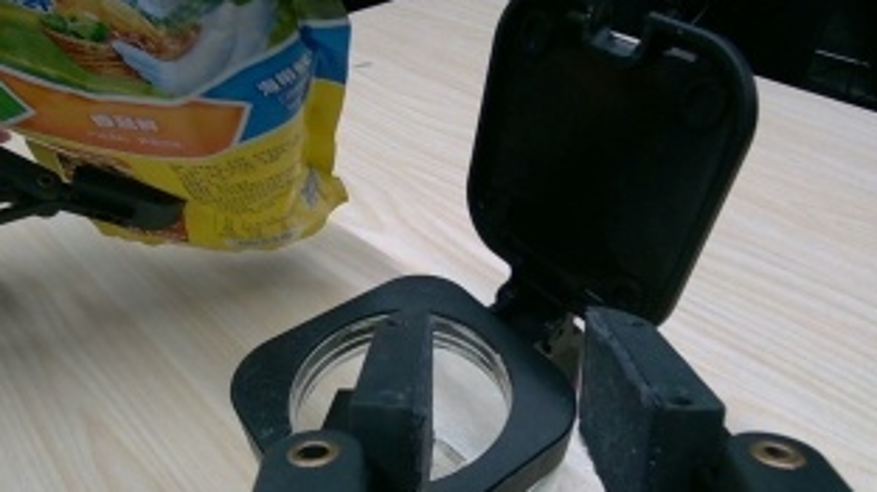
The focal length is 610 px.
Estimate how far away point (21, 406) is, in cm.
25.4
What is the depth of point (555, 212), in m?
0.16
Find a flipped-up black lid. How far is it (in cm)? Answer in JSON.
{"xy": [616, 116], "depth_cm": 13.5}
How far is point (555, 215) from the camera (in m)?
0.16
